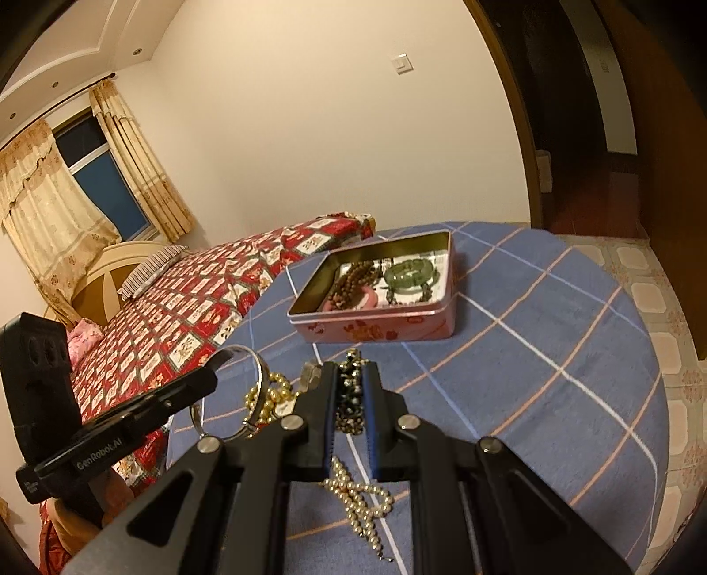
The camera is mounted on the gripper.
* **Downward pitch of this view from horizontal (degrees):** 30 deg
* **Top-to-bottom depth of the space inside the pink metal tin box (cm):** 4.2 cm
